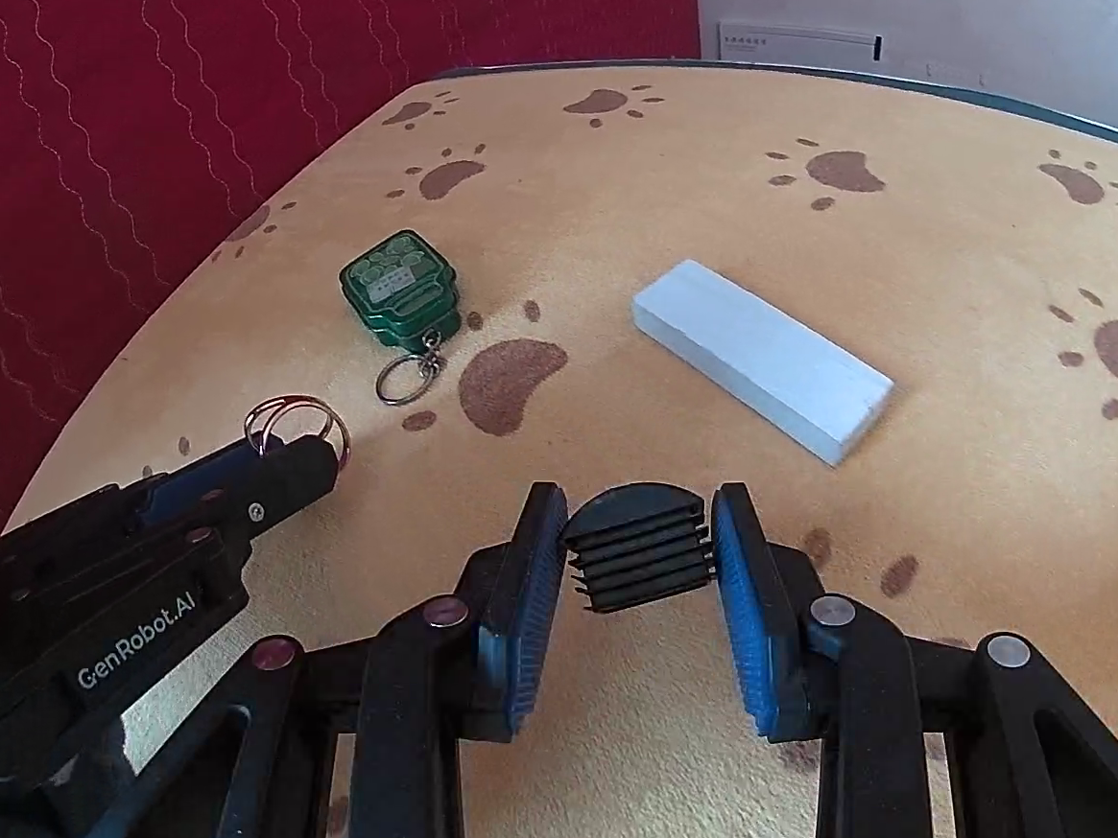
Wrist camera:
Operator: Can you estimate how wide the white block at <796, 379> actually is (millimeters)?
Robot: approx. 32 mm
Operator: What distance separates the white block at <796, 379> from the green tin keychain at <402, 288> (millimeters)?
Robot: approx. 157 mm
